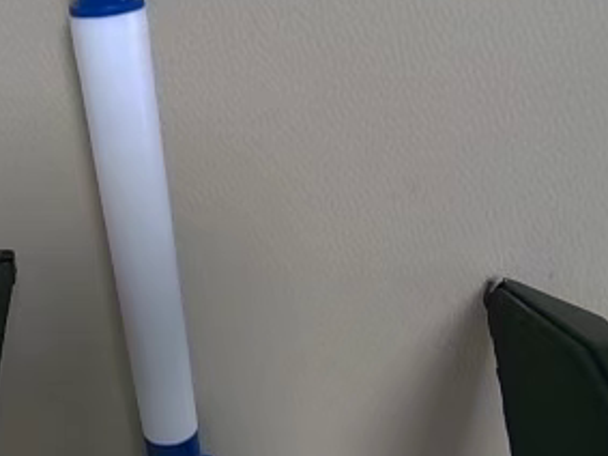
I want the one farther from the camera, point (x=304, y=340) or point (x=503, y=364).
(A) point (x=503, y=364)
(B) point (x=304, y=340)
B
Compute the depth of point (x=39, y=153) in camera coordinates.
(A) 12.8 cm
(B) 43.1 cm
(C) 23.5 cm
A
Estimate the distance between the camera and point (x=293, y=261).
(A) 37.5 cm
(B) 8.7 cm
(C) 23.1 cm
(D) 14.2 cm
D
Looking at this photo, what's the depth of point (x=39, y=196)?
(A) 13.1 cm
(B) 53.8 cm
(C) 26.6 cm
(D) 6.5 cm
A
Please report the distance between the lens and point (x=364, y=194).
(A) 13.8 cm
(B) 6.9 cm
(C) 1.7 cm
(D) 3.4 cm
A
What's the distance to point (x=377, y=20) from the camera position?
(A) 6.3 cm
(B) 12.7 cm
B
